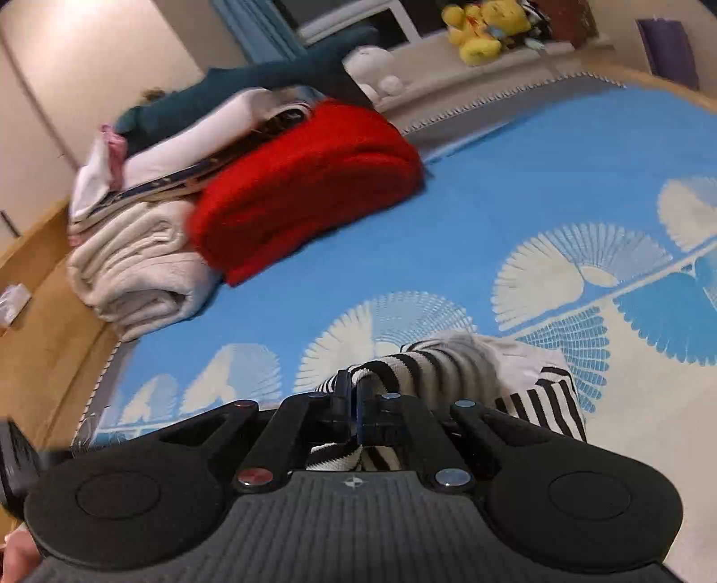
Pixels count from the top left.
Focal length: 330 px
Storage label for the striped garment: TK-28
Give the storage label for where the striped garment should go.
TK-28
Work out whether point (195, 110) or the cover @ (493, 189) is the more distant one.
point (195, 110)
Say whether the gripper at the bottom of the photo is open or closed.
It looks closed.
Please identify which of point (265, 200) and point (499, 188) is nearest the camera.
point (499, 188)
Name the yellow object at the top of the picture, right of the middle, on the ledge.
It is a yellow plush toy.
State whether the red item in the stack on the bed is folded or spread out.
Folded.
